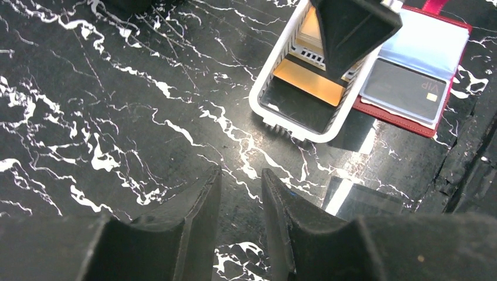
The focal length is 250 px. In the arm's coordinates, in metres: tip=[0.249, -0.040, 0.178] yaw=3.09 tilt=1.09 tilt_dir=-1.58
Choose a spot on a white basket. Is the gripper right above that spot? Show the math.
White basket: at (275, 120)
Spot straight below the gripper: (251, 186)
Offset right in the picture: about 0.027 m
Offset up in the picture: about 0.071 m
Picture right, in the arm's axes = (cos(yaw), sin(yaw)) = (cos(3.09), sin(3.09)) = (-0.999, 0.052)
Picture up, in the arm's axes = (-sin(yaw), cos(yaw)) = (-0.052, -0.999)
Move = offset right * picture right + offset up * picture up = 0.027 * (-0.999, 0.052) + 0.071 * (-0.052, -0.999) = (-0.031, -0.070) m
New position = tip + move = (0.249, -0.040) + (-0.031, -0.070) = (0.218, -0.110) m
Distance to move = sqrt((-0.031)^2 + (-0.070)^2) = 0.077 m
Lined up (within 0.02 m)? 0.077 >= 0.02, so no
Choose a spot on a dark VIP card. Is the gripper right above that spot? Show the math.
Dark VIP card: at (401, 89)
Spot straight below the gripper: (251, 186)
Offset right in the picture: about 0.182 m
Offset up in the picture: about 0.116 m
Picture right, in the arm's axes = (cos(yaw), sin(yaw)) = (cos(3.09), sin(3.09)) = (-0.999, 0.052)
Picture up, in the arm's axes = (-sin(yaw), cos(yaw)) = (-0.052, -0.999)
Move = offset right * picture right + offset up * picture up = 0.182 * (-0.999, 0.052) + 0.116 * (-0.052, -0.999) = (-0.188, -0.106) m
New position = tip + move = (0.249, -0.040) + (-0.188, -0.106) = (0.061, -0.146) m
Distance to move = sqrt((-0.188)^2 + (-0.106)^2) = 0.216 m
Lined up (within 0.02 m)? 0.216 >= 0.02, so no
